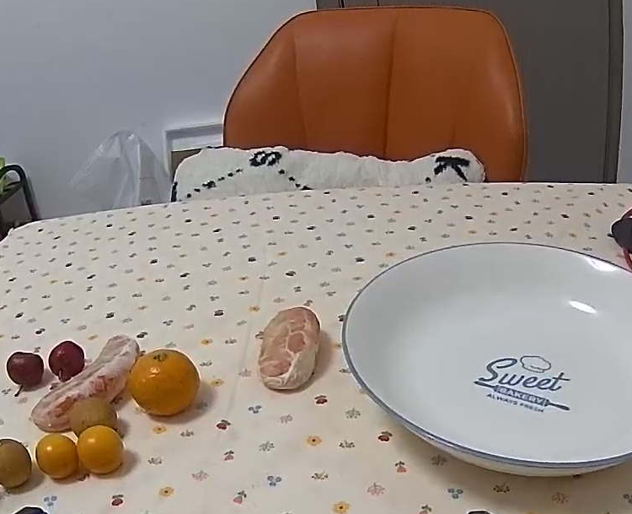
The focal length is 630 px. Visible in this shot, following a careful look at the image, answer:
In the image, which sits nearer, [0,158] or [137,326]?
[137,326]

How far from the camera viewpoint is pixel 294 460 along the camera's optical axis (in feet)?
0.989

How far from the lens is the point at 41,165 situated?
1.911 metres

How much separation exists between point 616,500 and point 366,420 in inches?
5.41

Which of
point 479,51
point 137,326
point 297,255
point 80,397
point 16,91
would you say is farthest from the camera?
point 16,91

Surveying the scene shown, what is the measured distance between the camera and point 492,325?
383 millimetres

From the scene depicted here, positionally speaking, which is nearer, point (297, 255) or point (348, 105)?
point (297, 255)

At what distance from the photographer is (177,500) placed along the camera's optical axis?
0.283 meters

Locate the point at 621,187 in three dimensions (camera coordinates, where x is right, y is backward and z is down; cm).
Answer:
(31.6, -59.8, -8.1)

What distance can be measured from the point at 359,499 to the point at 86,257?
1.245 feet

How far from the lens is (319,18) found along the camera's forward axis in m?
0.966

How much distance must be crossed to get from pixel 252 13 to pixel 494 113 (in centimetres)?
110.9

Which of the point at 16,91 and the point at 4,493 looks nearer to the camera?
the point at 4,493

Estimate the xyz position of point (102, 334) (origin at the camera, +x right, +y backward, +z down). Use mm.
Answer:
(-152, -430, 53)

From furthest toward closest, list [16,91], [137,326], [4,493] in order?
[16,91] → [137,326] → [4,493]

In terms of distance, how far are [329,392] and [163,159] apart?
158.9 centimetres

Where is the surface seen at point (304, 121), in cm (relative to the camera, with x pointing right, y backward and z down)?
(-1.5, -97.0, -21.1)

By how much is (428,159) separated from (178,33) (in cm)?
116.5

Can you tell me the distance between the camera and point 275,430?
1.064 feet

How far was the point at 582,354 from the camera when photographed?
35.0 centimetres

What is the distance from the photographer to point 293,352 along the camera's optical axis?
1.166 ft

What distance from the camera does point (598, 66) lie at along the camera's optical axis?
5.500ft

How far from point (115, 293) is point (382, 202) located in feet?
0.862
